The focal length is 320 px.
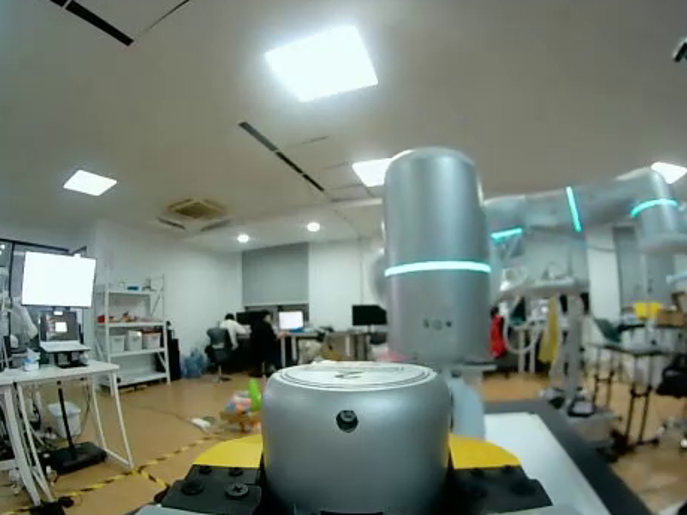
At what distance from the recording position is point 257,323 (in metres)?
5.429

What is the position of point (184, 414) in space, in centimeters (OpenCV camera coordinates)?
(-173.4, 159.5, 276.0)

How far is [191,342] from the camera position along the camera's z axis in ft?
16.748

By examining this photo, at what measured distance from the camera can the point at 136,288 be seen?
415.4cm

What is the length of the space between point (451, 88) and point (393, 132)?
75.1 cm

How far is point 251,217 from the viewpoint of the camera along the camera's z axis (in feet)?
15.428

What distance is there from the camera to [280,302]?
5770 millimetres

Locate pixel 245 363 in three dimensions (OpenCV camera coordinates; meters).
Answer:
(-1.819, 1.893, 5.374)

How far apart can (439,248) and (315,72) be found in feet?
6.627

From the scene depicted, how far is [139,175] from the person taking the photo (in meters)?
2.942

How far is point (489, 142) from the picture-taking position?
2732mm

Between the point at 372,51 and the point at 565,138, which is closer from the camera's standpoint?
the point at 372,51

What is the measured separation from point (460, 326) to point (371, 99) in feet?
7.876

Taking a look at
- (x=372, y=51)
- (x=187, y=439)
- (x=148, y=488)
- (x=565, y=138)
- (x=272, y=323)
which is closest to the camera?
(x=148, y=488)

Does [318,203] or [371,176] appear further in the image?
[318,203]

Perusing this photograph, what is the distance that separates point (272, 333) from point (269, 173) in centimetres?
304.8

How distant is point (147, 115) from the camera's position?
204.2 centimetres

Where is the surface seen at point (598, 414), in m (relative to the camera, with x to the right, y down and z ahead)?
(1.677, 0.967, 1.380)

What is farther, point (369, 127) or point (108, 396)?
point (108, 396)

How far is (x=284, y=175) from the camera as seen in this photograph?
11.528 ft

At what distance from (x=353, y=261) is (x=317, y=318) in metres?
1.199

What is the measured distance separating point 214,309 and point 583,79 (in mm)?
6349

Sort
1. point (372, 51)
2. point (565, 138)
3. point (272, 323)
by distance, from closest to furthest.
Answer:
point (372, 51)
point (565, 138)
point (272, 323)
